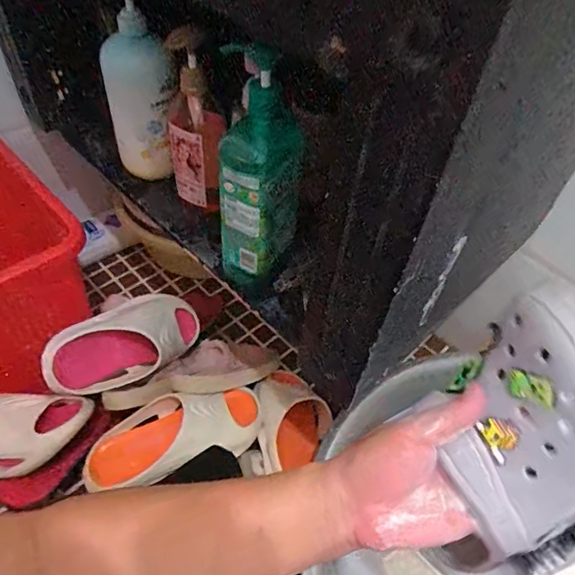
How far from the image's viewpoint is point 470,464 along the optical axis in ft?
0.971

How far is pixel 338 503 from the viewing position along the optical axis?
0.955 ft

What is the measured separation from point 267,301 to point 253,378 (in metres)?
0.262

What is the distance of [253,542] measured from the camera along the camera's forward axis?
11.49 inches

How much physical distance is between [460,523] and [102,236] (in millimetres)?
972

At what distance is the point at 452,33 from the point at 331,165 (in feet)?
0.539

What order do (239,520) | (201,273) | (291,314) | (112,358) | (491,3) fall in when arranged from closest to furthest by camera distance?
(239,520)
(491,3)
(291,314)
(112,358)
(201,273)

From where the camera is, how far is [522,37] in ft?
1.588

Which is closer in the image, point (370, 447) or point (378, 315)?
point (370, 447)

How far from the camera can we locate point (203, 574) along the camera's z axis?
0.288 meters

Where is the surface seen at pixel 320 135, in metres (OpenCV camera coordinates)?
(0.032, -0.147, 0.461)

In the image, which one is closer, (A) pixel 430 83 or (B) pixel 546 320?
(B) pixel 546 320

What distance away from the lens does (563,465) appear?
27.7cm

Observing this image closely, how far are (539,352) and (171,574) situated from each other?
0.828ft

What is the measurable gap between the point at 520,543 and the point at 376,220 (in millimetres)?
375

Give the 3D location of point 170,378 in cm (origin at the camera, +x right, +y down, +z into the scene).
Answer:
(-18.8, 14.6, 76.1)

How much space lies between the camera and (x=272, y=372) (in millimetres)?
888

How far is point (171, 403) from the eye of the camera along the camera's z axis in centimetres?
75.0

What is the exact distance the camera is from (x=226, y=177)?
48.6 centimetres

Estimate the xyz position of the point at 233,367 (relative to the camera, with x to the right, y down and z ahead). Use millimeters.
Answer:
(-99, 145, 861)

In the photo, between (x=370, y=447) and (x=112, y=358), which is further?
(x=112, y=358)

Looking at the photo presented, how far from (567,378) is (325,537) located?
0.168 metres

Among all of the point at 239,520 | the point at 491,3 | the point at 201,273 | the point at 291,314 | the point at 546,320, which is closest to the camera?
the point at 546,320
